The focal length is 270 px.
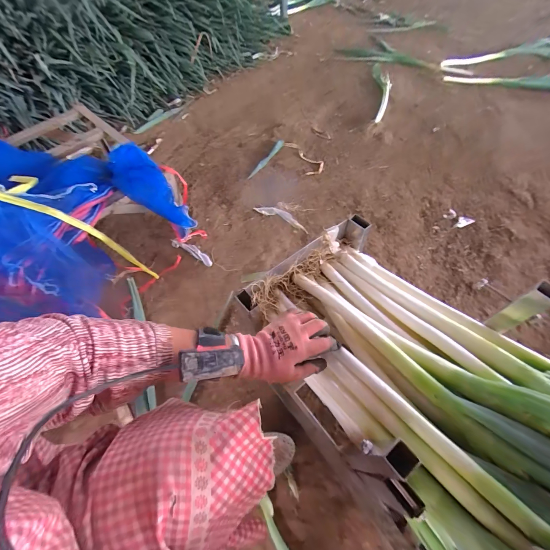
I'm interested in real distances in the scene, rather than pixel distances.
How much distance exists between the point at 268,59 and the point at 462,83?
1066mm

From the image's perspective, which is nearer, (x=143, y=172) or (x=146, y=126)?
(x=143, y=172)

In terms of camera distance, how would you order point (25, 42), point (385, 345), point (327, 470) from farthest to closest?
point (25, 42) → point (327, 470) → point (385, 345)

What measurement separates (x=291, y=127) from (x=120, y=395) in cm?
123.9

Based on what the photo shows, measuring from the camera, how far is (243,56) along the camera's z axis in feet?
5.058

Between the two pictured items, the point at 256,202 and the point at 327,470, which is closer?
the point at 327,470

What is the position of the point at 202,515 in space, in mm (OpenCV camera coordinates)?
(-61, 201, 230)

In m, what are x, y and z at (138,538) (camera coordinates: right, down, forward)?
(-0.109, 0.210, 0.219)

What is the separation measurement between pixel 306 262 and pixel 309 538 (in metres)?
0.550

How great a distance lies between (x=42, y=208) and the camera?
0.565 m

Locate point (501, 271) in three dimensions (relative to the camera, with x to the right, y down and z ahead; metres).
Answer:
(0.696, -0.011, 0.846)

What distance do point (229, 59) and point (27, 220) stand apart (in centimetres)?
143.2

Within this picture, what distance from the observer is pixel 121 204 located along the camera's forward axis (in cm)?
71.0

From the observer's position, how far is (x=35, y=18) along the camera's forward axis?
1.062 meters

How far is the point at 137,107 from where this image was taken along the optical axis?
1335 millimetres

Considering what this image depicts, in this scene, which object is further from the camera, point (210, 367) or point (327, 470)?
point (327, 470)

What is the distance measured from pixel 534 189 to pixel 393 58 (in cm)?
98.2

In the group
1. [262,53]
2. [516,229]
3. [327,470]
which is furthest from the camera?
[262,53]

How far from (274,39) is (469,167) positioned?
54.80 inches

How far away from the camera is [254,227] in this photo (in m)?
0.998

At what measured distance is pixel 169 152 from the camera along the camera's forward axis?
47.23 inches

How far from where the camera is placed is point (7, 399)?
0.198 metres

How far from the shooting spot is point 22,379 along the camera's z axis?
0.210m
